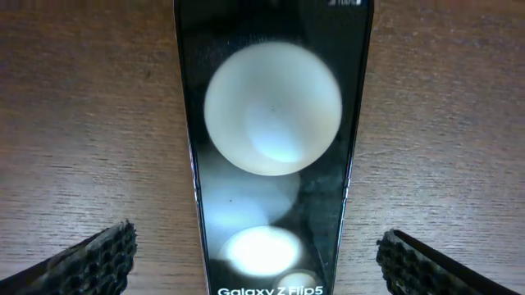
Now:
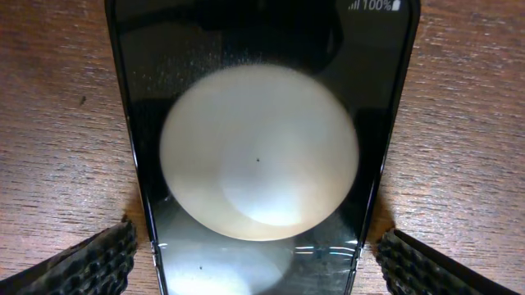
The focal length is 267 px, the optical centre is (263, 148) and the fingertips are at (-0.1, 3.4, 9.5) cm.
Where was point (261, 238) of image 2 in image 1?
[276, 173]
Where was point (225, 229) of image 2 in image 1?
[250, 167]
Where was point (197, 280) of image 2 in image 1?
[227, 212]
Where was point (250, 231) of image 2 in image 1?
[267, 167]
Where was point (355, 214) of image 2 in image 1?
[343, 152]
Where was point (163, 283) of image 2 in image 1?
[201, 216]
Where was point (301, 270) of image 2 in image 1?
[306, 201]
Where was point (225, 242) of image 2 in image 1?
[250, 178]
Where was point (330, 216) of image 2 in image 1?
[325, 154]
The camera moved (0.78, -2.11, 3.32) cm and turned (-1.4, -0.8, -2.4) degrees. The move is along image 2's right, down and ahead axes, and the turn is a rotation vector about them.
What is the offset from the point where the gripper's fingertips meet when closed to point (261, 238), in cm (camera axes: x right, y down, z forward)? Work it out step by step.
In image 1: (276, 173)
Lens distortion: small
Corrected for the turn = (276, 173) rotated by (1.4, 0.8, 2.4) degrees = (279, 167)
Disparity in y = 167 − 238 = -71 px
Pixels from centre = 167 − 148 = 19 px
Depth = (focal length × move down − pixels from centre × move ahead) / disparity = (267 × (-2.11) − 19 × 3.32) / (-71) = (-563.37 − 63.08) / (-71) = -626.45 / (-71) = 8.8 cm
Right of the camera = (x − centre x) × depth / focal length = (261 − 263) × 8.8 / 267 = -0.1 cm
Down from the camera = (y − centre y) × depth / focal length = (238 − 148) × 8.8 / 267 = 3.0 cm
From the fingertips = (right, down, depth) − fingertips = (-0.1, 3.0, 8.8) − (-0.1, 3.4, 9.5) = (0.0, -0.4, -0.7) cm
Is that point where the fingertips would close? yes
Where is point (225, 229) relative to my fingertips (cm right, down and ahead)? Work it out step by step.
In image 1: (250, 167)
Lens distortion: small
Corrected for the turn = (250, 167) rotated by (1.4, 0.8, 2.4) degrees = (253, 160)
Disparity in y = 160 − 229 = -69 px
Pixels from centre = 160 − 148 = 12 px
Depth = (focal length × move down − pixels from centre × move ahead) / disparity = (267 × (-2.11) − 12 × 3.32) / (-69) = (-563.37 − 39.84) / (-69) = -603.21 / (-69) = 8.7 cm
Right of the camera = (x − centre x) × depth / focal length = (225 − 263) × 8.7 / 267 = -1.2 cm
Down from the camera = (y − centre y) × depth / focal length = (229 − 148) × 8.7 / 267 = 2.6 cm
From the fingertips = (right, down, depth) − fingertips = (-1.2, 2.6, 8.7) − (-0.1, 3.4, 9.5) = (-1.1, -0.8, -0.8) cm
Is that point where the fingertips would close? yes
